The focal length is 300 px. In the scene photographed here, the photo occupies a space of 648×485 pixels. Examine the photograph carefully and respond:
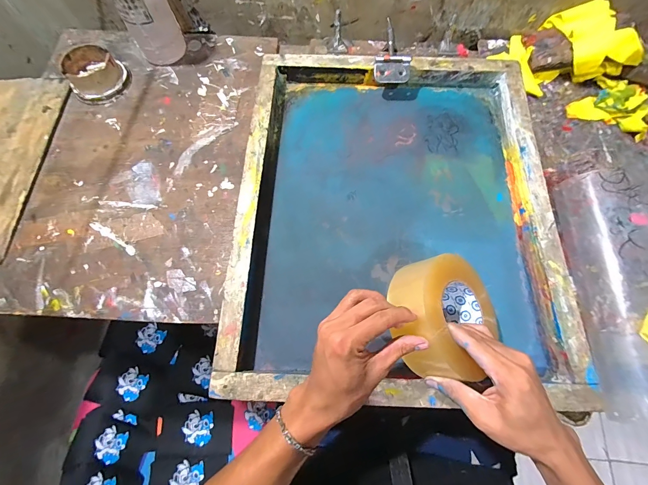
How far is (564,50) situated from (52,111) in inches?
35.68

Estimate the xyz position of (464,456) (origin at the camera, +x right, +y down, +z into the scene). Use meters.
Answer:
(0.185, 0.283, 0.400)

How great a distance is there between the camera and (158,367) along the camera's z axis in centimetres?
100.2

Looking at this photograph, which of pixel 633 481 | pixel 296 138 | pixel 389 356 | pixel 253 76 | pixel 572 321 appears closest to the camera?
pixel 389 356

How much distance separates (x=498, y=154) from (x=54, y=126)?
2.535 feet

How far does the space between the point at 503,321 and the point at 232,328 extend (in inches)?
14.34

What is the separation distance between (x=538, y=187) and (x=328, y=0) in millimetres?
510

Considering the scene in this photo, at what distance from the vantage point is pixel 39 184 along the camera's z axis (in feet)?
1.64

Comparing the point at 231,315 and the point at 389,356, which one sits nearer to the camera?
the point at 389,356

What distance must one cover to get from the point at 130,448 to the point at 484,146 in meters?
1.21

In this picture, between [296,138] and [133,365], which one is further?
[133,365]

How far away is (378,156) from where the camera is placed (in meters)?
0.51

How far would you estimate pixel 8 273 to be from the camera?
1.477 feet

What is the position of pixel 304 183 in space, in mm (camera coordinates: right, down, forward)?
(-31, -95, 491)

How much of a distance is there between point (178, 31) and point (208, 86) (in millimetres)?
111

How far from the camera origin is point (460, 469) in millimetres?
393

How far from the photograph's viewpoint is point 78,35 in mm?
612

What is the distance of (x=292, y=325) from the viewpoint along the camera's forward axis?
41.5cm

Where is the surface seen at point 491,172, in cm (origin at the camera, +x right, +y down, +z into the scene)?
(27.8, -11.6, 50.5)

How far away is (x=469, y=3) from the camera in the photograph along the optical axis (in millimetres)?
564

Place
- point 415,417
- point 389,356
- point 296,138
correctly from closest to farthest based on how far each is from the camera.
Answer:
point 389,356 → point 415,417 → point 296,138

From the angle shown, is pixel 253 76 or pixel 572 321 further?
pixel 253 76

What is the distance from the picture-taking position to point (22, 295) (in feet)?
1.43
